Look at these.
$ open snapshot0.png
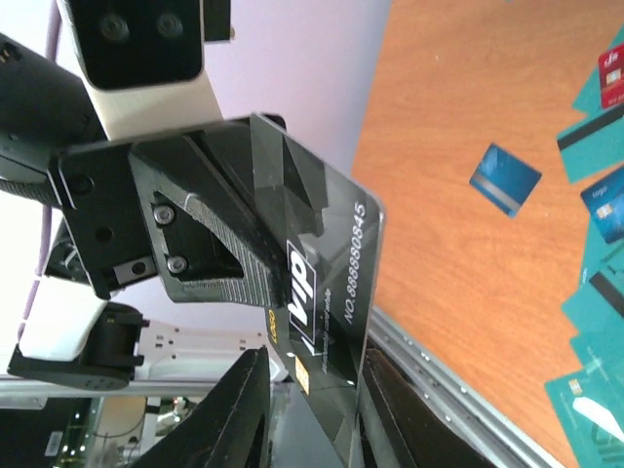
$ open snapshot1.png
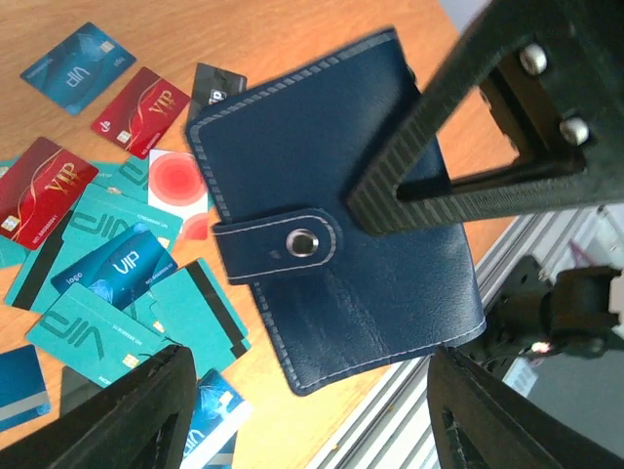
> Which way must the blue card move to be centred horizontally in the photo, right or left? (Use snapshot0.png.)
Left
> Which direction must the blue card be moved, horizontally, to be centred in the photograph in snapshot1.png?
Right
